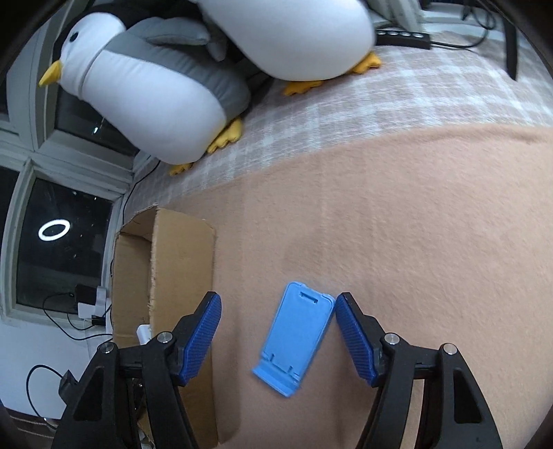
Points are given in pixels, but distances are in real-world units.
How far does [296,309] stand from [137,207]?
44.9cm

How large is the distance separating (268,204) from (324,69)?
0.432 feet

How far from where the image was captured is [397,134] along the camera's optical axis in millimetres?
116

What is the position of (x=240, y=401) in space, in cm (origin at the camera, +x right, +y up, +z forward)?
(-3.3, -14.2, 14.6)

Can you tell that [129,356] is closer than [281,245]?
Yes

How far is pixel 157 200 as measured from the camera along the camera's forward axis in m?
0.327

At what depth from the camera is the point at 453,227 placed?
0.291ft

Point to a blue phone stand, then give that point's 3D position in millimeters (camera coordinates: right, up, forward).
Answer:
(294, 340), at (10, -64, 124)

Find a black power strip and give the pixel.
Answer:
(403, 38)

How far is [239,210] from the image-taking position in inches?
7.36

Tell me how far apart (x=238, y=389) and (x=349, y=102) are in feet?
0.859

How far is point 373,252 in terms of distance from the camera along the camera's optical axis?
0.115 metres

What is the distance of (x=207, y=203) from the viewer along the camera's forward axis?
0.220 meters

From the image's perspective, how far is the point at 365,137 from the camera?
5.15 inches

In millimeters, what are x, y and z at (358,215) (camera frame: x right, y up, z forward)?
(50, 15, 125)

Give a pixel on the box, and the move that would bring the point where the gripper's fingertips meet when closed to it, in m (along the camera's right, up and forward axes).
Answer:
(173, 276), offset (-0.082, 0.007, 0.020)

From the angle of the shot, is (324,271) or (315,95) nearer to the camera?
(324,271)

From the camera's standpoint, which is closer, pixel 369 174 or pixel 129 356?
pixel 129 356

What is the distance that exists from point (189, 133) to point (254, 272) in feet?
0.541

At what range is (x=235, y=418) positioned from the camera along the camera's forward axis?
0.145m
